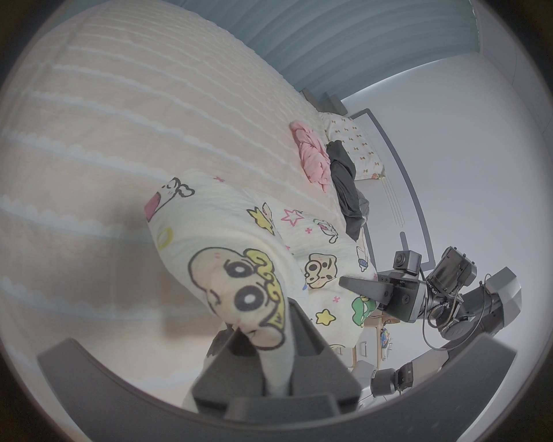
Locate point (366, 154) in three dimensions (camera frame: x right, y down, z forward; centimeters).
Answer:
(69.2, -51.2, 97.8)

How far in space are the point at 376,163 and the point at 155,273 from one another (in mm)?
1307

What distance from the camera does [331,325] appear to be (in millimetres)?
140

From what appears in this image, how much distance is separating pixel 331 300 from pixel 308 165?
1.336 feet

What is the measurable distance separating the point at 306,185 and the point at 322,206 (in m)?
0.10

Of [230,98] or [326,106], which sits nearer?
[230,98]

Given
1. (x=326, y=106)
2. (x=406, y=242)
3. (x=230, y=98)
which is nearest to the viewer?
(x=230, y=98)

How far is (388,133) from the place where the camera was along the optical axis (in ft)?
3.17

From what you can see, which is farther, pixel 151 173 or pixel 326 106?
pixel 326 106

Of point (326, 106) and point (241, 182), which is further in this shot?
point (326, 106)

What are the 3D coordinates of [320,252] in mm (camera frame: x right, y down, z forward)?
(48, 34, 159)

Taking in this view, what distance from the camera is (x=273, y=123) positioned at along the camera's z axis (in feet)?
1.38

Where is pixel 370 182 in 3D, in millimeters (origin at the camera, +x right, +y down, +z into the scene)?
(756, -310, 1057)

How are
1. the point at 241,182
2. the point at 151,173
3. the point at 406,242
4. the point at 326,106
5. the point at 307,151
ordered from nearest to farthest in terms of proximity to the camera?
the point at 151,173
the point at 241,182
the point at 307,151
the point at 406,242
the point at 326,106

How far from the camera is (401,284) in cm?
15.6

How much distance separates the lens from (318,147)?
0.48 meters

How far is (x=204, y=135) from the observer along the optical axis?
215 mm

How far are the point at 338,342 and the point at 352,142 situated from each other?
127.6 centimetres

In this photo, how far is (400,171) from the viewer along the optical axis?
2.953 feet

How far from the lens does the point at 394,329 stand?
76.8 centimetres

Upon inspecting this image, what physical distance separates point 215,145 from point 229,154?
0.03 m

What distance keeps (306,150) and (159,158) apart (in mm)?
438

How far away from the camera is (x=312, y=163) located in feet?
1.45
